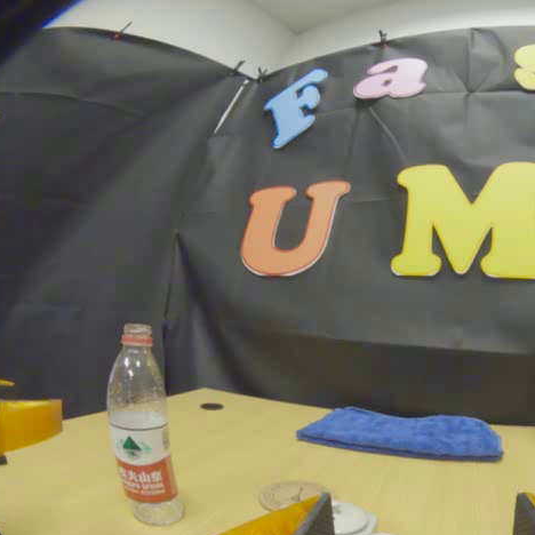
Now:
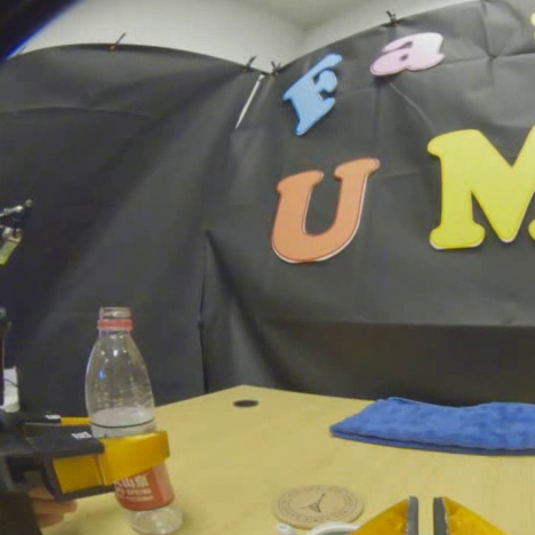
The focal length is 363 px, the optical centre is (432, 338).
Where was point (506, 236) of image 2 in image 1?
[460, 268]
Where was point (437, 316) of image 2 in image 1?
[392, 335]
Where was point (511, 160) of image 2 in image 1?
[472, 198]
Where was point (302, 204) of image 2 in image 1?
[273, 218]
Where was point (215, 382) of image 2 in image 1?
[176, 383]
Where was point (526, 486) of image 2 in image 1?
[467, 485]
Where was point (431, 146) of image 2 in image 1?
[400, 177]
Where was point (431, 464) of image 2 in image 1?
[388, 466]
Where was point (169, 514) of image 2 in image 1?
[171, 507]
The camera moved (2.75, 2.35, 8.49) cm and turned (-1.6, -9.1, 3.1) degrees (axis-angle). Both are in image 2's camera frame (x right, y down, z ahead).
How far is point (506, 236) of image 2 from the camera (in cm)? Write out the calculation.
Same point in image 1: (460, 268)
Lens distortion: too large to triangulate
Estimated depth: about 67.5 cm
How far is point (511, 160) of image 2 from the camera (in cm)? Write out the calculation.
Same point in image 1: (472, 198)
Lens distortion: too large to triangulate
Estimated depth: about 65.9 cm
